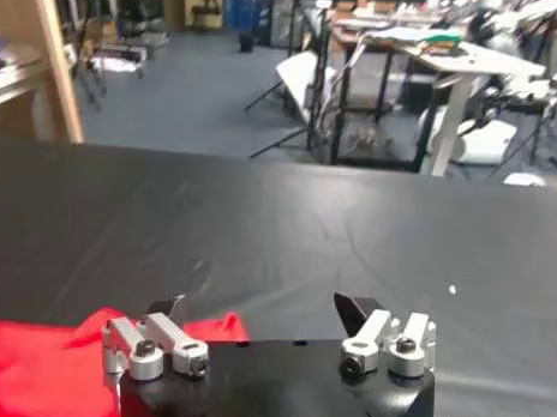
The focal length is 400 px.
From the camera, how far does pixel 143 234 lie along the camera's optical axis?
0.417 m

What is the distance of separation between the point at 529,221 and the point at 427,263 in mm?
181

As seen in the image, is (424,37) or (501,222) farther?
(424,37)

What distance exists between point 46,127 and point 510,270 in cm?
128.7

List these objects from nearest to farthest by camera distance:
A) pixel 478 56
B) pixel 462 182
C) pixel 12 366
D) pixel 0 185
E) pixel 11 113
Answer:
pixel 12 366
pixel 0 185
pixel 462 182
pixel 11 113
pixel 478 56

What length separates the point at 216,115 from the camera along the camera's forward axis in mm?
3283

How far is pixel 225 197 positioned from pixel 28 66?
920 millimetres

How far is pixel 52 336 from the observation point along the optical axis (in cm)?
27.7

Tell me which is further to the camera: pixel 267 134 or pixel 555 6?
pixel 267 134

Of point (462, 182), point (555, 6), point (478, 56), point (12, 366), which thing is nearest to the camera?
point (12, 366)

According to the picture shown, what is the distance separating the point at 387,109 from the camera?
3.627 meters

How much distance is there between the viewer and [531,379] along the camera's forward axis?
30.9 cm

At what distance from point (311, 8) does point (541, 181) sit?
243.7 cm

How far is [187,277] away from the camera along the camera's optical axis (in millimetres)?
367

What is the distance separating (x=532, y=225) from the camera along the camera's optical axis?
49.7 centimetres

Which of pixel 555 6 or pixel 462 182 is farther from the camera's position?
pixel 555 6

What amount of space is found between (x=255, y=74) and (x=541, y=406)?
4.620 m

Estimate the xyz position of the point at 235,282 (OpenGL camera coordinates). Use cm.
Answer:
(-4.1, -6.9, -36.8)

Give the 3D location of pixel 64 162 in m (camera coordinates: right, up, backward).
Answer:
(-0.311, 0.067, -0.546)

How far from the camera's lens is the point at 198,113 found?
3.286 metres

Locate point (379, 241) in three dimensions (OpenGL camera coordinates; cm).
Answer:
(11.0, -3.6, -44.4)

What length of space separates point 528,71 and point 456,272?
1278 millimetres

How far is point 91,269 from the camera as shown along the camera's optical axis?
0.364 m
